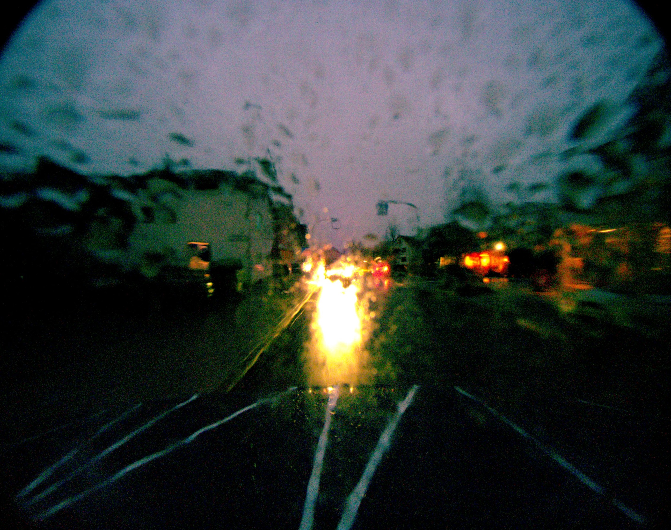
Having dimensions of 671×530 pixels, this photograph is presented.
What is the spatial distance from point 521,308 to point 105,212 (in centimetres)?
2274

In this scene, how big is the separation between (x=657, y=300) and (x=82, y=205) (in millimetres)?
25060

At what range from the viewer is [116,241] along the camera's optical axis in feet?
47.0

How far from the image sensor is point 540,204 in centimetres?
4075

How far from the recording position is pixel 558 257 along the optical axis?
11.0 metres

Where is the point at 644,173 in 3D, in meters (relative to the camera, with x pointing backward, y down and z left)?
(-8.22, -3.28, -10.75)

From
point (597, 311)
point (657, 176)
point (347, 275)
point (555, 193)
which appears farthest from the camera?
point (347, 275)

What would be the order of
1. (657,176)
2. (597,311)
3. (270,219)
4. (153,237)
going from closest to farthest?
(597,311) → (657,176) → (153,237) → (270,219)

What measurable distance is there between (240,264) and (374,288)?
8721mm

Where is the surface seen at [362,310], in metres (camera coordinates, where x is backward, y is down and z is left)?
(-8.15, 1.49, -0.90)

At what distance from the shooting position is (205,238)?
14.9 m

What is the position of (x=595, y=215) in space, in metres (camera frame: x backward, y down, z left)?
(-9.56, -2.10, -10.47)

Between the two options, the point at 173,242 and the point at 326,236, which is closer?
the point at 173,242

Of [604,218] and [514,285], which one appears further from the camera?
[514,285]

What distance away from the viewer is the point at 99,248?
559 inches

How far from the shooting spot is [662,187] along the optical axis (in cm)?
773

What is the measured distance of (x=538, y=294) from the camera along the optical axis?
1108 cm

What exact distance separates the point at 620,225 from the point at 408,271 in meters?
22.9

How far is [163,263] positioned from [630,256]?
2221cm

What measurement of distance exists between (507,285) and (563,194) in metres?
6.01

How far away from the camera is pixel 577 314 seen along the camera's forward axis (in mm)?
5508

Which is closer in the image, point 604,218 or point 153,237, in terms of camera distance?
point 604,218

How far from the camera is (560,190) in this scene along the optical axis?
35.3 ft
